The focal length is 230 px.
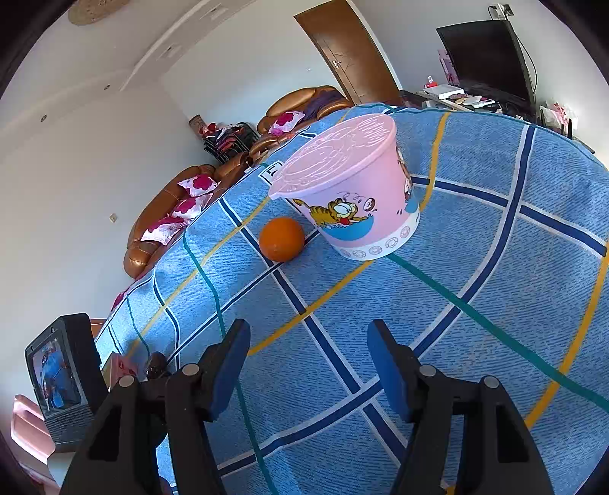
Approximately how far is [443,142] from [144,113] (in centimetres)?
419.7

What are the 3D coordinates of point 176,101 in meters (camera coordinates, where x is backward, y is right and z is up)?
(-3.023, -2.386, 2.950)

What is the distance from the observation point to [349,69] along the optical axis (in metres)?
2.739

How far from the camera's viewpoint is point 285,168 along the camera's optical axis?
0.588ft

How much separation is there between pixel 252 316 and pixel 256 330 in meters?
0.019

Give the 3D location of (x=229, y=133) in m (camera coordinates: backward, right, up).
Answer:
(-3.121, -1.206, 2.014)

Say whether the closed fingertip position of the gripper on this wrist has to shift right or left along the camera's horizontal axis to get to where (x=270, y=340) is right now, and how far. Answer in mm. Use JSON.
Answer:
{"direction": "left", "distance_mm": 29}

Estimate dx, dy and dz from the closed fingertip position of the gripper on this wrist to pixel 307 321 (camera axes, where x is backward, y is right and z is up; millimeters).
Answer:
(-42, 0, -7)

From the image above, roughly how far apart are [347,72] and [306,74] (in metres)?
0.652

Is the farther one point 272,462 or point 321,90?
point 321,90

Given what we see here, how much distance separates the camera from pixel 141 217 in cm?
214.7

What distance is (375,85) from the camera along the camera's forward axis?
2894 millimetres

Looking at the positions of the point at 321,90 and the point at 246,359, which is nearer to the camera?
the point at 246,359

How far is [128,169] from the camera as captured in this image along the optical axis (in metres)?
2.192

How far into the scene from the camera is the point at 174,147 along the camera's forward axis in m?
2.945

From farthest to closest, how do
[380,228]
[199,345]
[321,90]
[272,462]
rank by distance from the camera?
[321,90] > [199,345] > [380,228] > [272,462]

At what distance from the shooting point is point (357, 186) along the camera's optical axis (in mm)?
129

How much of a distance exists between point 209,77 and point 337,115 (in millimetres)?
4240

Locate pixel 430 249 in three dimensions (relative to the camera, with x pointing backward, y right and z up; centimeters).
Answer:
(-15.3, 9.0, 1.0)

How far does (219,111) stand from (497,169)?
4376 mm

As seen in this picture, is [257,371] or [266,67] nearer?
[257,371]

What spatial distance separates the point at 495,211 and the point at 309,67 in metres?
4.024

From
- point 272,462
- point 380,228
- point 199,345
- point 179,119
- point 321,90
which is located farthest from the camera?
point 179,119

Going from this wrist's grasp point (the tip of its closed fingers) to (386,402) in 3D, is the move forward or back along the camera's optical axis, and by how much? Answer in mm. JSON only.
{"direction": "back", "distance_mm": 24}

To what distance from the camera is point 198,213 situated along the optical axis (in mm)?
2175

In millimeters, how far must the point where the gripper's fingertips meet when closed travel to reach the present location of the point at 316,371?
36

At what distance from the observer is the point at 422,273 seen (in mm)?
144
